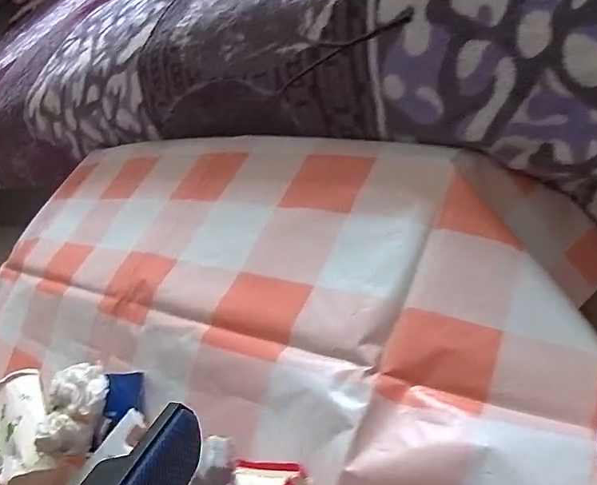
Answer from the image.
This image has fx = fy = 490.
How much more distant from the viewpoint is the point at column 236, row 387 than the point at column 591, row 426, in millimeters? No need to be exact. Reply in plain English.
Estimated 70 millimetres.

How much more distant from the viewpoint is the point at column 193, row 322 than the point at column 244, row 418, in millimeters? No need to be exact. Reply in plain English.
Estimated 51 millimetres.

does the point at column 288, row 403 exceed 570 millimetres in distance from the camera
No.

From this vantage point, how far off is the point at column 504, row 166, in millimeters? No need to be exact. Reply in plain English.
That's 345 millimetres.

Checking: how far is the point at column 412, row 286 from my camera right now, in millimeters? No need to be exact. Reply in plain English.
Somewhere near 272 millimetres.

